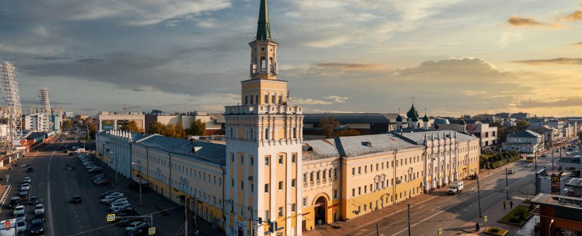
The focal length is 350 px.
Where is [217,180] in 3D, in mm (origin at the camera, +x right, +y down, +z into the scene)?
(-11302, 9694, 54060)

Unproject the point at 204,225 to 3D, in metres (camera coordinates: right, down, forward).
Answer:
(-13.57, 16.92, 54.93)

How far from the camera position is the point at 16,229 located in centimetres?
5091

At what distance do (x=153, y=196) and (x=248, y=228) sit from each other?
119 ft

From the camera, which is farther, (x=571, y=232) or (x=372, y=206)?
(x=372, y=206)

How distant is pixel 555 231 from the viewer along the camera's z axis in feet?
138

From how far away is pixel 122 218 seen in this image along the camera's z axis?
186 ft

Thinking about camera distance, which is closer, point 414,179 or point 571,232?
point 571,232

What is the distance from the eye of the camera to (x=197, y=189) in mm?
60753

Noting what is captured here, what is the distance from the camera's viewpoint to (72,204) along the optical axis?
221 ft

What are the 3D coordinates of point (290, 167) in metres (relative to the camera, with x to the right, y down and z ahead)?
(-0.12, 6.87, 48.51)

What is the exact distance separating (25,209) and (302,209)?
171 feet

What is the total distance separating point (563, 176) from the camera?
7737cm

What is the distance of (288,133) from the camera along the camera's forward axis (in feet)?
160

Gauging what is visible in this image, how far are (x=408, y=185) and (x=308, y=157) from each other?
2934 cm

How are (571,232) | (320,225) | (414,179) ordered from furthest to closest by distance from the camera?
1. (414,179)
2. (320,225)
3. (571,232)

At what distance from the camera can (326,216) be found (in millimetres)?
55927

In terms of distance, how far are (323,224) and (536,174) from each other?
49.6 meters

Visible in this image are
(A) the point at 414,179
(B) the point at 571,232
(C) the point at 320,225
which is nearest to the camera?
(B) the point at 571,232

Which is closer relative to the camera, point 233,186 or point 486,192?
point 233,186

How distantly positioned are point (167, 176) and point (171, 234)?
22.9m

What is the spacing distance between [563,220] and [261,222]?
119 feet

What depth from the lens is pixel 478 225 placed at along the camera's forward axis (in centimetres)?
5297
